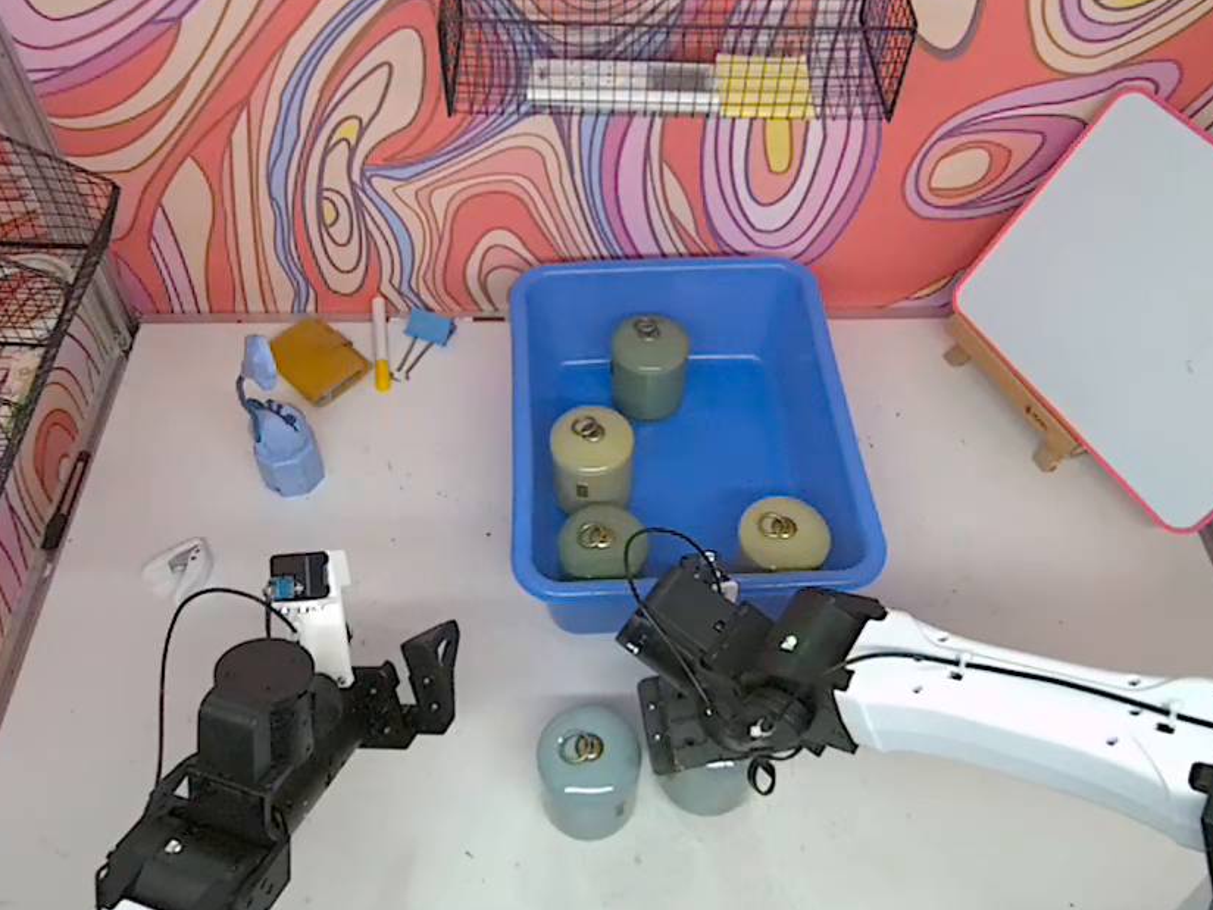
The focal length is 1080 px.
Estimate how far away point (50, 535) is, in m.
1.085
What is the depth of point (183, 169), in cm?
111.3
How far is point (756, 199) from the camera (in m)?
1.158
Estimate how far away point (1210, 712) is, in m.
0.472
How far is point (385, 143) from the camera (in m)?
1.092
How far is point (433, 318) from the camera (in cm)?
123.2
